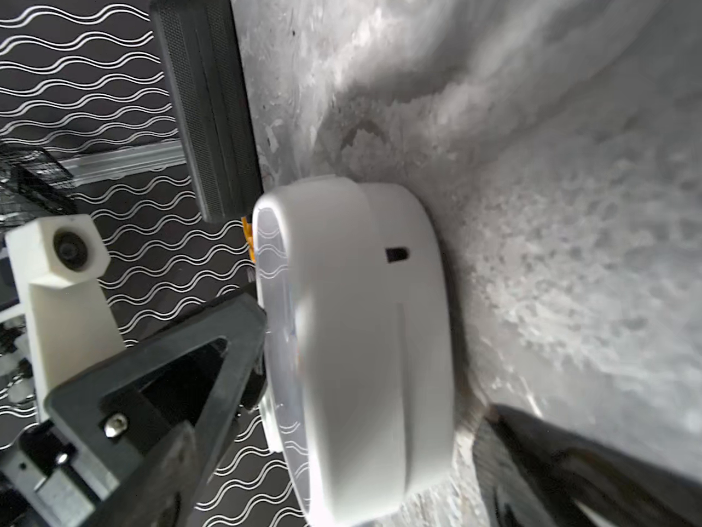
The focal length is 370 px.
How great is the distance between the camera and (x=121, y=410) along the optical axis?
14.6 centimetres

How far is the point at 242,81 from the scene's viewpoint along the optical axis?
313 millimetres

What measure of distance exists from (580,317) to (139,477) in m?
0.088

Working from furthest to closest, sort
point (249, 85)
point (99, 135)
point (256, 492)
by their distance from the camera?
1. point (256, 492)
2. point (99, 135)
3. point (249, 85)

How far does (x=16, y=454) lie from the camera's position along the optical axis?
0.166m

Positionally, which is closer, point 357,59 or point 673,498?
point 673,498

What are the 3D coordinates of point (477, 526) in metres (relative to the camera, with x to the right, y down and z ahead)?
(0.038, 0.074, 0.118)

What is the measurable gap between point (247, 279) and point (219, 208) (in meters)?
0.433

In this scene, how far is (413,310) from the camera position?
91 millimetres

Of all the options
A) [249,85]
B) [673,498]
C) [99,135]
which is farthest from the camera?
[99,135]

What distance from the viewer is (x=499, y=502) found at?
0.297ft

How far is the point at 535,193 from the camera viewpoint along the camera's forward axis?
2.50 inches

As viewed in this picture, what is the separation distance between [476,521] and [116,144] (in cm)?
81.5

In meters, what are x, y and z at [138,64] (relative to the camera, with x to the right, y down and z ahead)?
(-0.317, -0.276, 0.520)

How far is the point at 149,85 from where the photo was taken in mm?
568

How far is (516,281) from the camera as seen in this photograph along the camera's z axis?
74 millimetres

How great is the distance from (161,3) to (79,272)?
0.217 meters

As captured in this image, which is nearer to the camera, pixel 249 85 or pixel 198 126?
pixel 249 85

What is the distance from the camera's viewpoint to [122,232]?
0.724 meters

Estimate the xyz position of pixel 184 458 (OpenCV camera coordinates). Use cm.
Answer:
(-4.0, 4.4, 9.1)

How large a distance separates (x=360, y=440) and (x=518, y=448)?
0.035m

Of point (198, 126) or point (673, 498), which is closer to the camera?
point (673, 498)

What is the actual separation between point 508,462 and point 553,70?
7.3 cm
